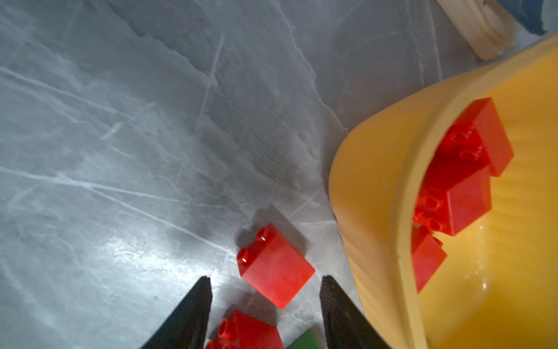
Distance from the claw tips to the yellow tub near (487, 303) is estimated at 25 centimeters.
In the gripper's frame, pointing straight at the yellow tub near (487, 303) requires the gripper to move down.
